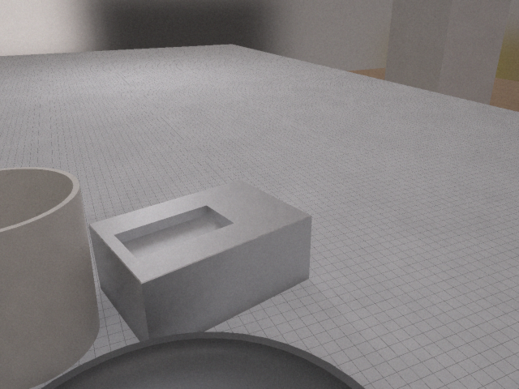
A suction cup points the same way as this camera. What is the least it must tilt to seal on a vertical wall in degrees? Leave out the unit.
24
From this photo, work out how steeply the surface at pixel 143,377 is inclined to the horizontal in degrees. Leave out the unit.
29
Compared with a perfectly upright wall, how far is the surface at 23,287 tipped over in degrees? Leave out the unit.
2
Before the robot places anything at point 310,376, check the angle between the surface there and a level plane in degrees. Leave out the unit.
48
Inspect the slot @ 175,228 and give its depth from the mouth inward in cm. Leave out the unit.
0.7
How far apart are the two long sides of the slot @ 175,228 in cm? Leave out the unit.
3.3
